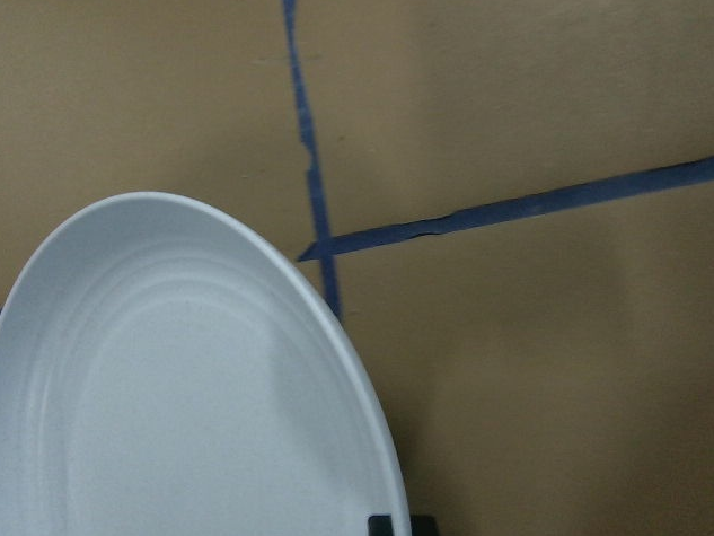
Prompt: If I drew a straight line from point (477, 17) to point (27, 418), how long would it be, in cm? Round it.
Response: 28 centimeters

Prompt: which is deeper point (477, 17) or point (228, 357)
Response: point (477, 17)

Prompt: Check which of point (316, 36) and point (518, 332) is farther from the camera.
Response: point (316, 36)

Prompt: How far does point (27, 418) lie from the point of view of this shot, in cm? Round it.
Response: 24 centimeters

